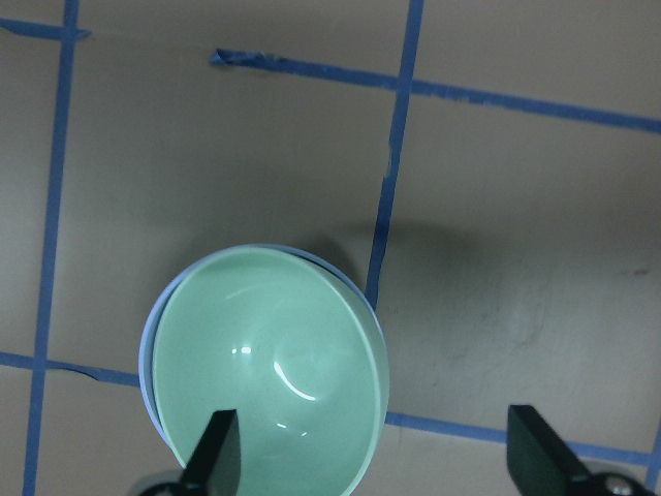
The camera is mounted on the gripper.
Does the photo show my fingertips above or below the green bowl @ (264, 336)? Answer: below
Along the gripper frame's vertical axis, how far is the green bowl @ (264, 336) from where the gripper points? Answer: down 2.3 cm
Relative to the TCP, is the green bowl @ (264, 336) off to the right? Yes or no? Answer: no
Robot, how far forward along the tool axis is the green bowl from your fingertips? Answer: approximately 17.7 cm
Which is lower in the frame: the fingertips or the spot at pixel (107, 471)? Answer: the spot at pixel (107, 471)
